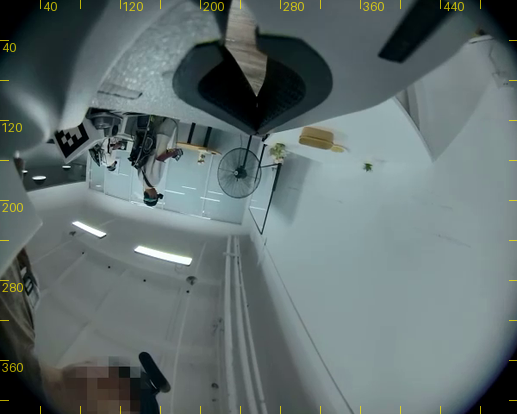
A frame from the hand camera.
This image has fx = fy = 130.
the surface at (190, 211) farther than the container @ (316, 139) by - 2.9 m
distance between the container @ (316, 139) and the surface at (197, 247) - 4.2 m
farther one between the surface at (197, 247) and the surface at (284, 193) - the surface at (197, 247)
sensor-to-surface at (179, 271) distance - 2.8 m
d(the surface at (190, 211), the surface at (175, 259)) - 1.5 m
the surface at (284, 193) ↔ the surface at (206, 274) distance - 3.0 m
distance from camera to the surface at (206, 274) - 3.2 m
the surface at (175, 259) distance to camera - 2.3 m
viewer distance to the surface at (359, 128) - 0.4 m
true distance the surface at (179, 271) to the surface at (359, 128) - 3.9 m
